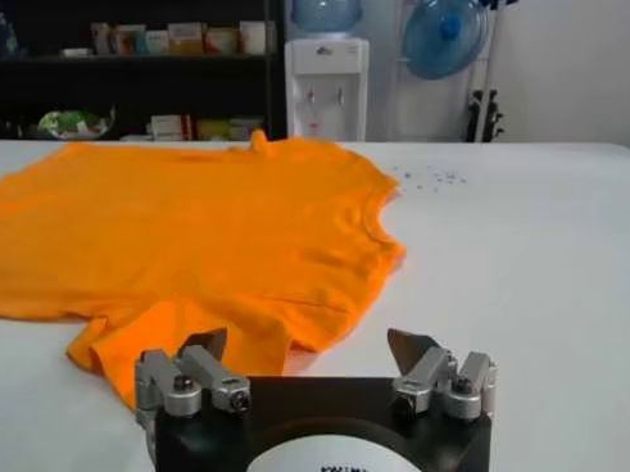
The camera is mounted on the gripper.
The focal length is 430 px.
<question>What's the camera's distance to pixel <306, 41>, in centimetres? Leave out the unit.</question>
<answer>148.6</answer>
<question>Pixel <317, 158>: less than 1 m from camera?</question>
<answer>yes</answer>
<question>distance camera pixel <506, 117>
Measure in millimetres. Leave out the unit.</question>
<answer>1888</answer>
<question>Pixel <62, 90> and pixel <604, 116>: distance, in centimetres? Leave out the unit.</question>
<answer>243.9</answer>
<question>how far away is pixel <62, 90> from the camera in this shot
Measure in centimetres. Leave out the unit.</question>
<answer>196.1</answer>
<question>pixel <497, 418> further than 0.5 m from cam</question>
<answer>no</answer>
